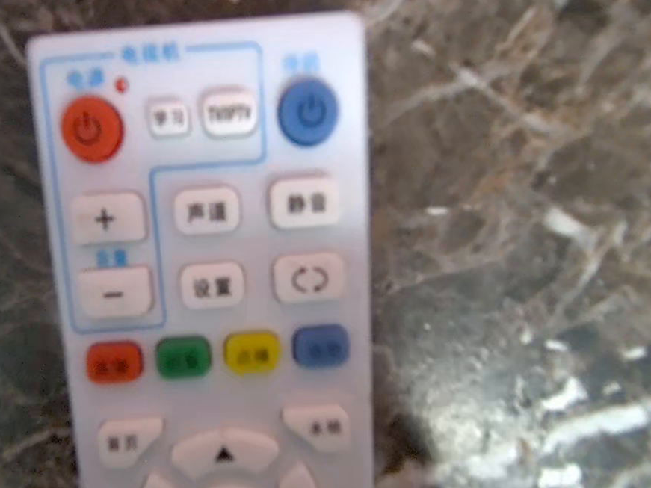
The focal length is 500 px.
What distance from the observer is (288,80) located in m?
0.07

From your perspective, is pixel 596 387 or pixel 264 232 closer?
pixel 264 232

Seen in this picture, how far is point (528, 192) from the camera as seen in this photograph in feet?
0.33

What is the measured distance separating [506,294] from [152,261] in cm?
6.7

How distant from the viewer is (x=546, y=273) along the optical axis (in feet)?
0.34

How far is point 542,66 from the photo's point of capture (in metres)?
0.10

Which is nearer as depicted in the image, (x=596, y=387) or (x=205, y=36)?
(x=205, y=36)

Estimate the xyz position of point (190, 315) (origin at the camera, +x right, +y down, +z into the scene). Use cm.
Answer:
(-2.2, 1.1, 7.7)

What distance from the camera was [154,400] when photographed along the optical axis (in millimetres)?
77

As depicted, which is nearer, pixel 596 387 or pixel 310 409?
pixel 310 409

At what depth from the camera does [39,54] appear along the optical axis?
67 mm

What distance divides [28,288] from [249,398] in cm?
4.6

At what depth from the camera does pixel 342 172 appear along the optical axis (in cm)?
7.8

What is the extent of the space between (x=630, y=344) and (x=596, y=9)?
5.9 centimetres

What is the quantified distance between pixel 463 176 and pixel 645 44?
36 millimetres

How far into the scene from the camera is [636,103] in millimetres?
103

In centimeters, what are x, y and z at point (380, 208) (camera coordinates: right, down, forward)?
(0.9, -0.6, 9.7)

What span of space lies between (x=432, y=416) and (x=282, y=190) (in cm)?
5.7

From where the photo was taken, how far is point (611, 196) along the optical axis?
10.5cm

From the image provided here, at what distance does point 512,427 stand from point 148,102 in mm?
91

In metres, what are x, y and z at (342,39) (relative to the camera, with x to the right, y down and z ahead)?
(0.002, -0.027, 0.075)
